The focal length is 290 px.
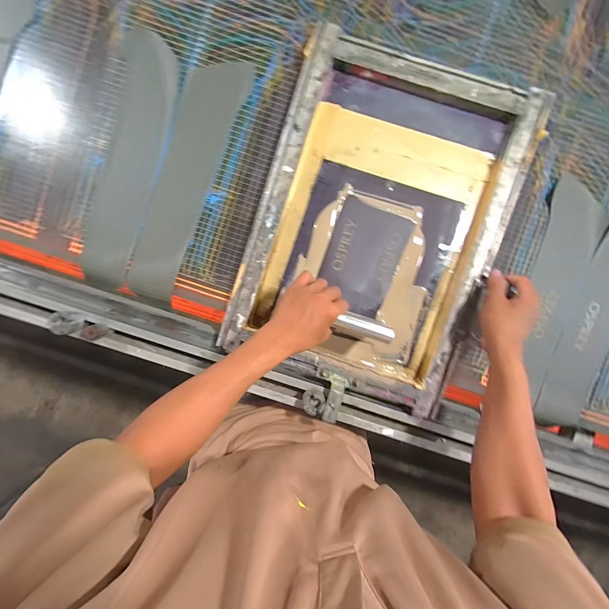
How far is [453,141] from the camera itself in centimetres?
52.5

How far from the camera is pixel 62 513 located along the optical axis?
20.7 centimetres

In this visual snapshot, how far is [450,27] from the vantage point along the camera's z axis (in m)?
0.515

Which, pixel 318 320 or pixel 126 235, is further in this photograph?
pixel 126 235

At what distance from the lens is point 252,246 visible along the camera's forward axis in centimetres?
50.7

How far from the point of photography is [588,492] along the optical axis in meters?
0.548

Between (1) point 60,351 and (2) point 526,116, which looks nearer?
(2) point 526,116

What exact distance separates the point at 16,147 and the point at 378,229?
25.73 inches

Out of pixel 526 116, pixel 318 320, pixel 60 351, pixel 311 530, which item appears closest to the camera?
pixel 311 530

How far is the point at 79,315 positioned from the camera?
0.498m

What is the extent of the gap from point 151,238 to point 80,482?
1.350ft

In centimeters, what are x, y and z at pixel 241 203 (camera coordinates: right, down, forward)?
(-11.3, -18.1, 53.0)

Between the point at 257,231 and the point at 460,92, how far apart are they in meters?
0.402

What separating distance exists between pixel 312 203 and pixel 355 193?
7.7cm

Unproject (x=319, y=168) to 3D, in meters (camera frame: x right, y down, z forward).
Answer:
(0.026, -0.241, 0.520)

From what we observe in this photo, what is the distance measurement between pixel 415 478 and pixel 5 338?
6.393ft

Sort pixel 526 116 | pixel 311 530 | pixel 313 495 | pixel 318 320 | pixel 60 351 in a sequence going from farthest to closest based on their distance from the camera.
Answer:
pixel 60 351 → pixel 526 116 → pixel 318 320 → pixel 313 495 → pixel 311 530

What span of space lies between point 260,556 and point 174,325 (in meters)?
0.425

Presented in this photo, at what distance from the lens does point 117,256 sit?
52.7cm

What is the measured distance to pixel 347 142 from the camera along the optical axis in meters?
0.518

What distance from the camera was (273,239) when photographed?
0.520 m

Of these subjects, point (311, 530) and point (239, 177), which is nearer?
point (311, 530)

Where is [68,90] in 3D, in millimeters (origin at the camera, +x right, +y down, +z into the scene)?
(-410, -372, 512)
